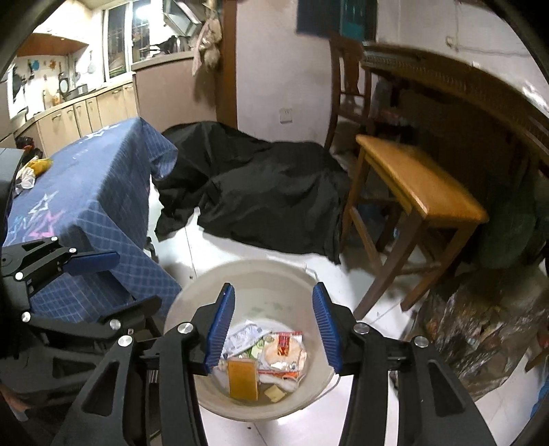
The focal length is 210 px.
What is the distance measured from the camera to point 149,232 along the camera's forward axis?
2.849ft

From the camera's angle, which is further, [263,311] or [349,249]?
[349,249]

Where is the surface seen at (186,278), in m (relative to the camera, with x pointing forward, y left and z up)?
(0.714, 0.320, -0.164)

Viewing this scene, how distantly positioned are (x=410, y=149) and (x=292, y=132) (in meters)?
0.93

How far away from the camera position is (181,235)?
86.6 cm

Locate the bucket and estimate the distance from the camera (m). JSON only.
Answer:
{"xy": [192, 298], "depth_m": 0.311}

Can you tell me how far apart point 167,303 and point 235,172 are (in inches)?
26.09

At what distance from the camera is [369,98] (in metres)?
1.22

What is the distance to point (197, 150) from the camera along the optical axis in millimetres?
894

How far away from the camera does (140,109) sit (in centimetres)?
97.3

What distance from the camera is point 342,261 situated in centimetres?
79.2

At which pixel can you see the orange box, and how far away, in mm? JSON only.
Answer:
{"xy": [243, 379], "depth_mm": 334}

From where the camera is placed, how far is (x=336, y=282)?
0.72 metres

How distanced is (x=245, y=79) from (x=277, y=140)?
47.1 cm

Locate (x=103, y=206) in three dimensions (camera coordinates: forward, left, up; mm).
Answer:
(195, 210, 33)

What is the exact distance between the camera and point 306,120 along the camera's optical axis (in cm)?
126.9

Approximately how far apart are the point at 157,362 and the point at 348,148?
1777mm

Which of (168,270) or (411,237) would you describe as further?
(168,270)

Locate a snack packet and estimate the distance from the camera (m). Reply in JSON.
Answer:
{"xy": [283, 350], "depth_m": 0.397}

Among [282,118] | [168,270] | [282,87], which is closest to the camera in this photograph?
[168,270]
